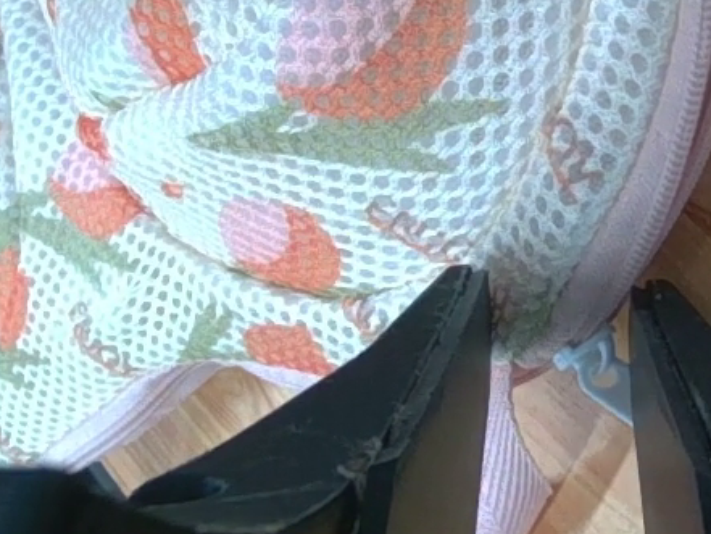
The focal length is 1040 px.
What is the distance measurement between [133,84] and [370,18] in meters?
0.055

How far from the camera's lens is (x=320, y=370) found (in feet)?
0.581

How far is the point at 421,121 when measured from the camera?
0.462 ft

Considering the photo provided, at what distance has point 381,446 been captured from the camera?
8.9 cm

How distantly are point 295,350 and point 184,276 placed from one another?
0.025 meters

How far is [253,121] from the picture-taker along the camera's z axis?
0.511 ft

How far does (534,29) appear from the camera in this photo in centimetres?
12.8

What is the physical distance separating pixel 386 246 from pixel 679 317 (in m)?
0.049

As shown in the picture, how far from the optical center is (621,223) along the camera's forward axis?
0.130 meters

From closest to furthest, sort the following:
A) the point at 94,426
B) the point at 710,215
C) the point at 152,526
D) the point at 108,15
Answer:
the point at 152,526 < the point at 710,215 < the point at 108,15 < the point at 94,426

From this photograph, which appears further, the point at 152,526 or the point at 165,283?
the point at 165,283

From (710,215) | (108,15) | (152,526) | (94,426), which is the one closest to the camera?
(152,526)

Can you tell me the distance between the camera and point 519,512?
173 millimetres

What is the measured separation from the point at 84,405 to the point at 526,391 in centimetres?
9.2

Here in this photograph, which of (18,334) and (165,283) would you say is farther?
(18,334)

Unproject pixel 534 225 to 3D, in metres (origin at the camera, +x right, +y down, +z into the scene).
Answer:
(0.024, -0.005, 0.135)

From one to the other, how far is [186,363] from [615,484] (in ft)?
0.263

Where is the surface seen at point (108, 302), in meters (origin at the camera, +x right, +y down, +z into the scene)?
(-0.043, 0.006, 0.203)

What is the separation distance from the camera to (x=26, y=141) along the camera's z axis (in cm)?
20.8

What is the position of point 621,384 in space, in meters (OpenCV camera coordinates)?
(0.041, 0.018, 0.156)

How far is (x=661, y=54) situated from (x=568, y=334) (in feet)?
0.142

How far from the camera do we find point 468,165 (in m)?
0.140
